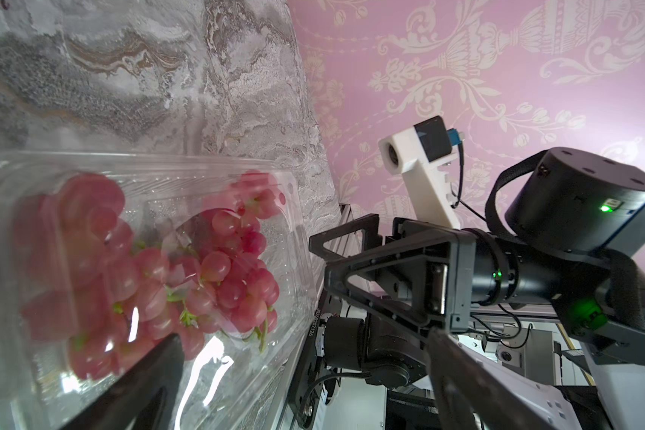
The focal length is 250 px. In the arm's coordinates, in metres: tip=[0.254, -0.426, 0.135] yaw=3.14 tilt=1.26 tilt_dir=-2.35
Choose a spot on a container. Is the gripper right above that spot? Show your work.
Container: pixel (40, 383)
Spot straight below the gripper: (156, 327)
Error right in the picture ≈ -0.025 m
Error up in the picture ≈ -0.021 m
Picture right, in the arm's axes = (cos(yaw), sin(yaw)) = (cos(3.14), sin(3.14)) = (-1.000, 0.002)
Picture up, in the arm's axes = (-sin(yaw), cos(yaw)) = (-0.002, -1.000)
Move = error right × picture right + error up × picture up = -0.025 × (-1.000, 0.002) + (-0.021) × (-0.002, -1.000) = (0.025, 0.021) m
Target = tip + move = (0.254, -0.426) + (0.025, 0.021) = (0.279, -0.405) m
Distance to move = √(0.025² + 0.021²) = 0.033 m
Lined up (within 0.02 m)? 0.033 ≥ 0.02, so no
